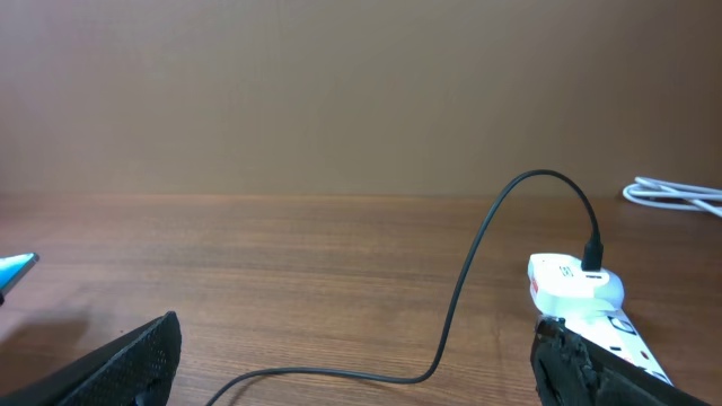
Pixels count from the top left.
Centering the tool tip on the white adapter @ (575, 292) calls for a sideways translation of 7 inches right.
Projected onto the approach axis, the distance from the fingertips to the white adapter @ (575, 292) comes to 7 inches.
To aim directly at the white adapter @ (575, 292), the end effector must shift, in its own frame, down.
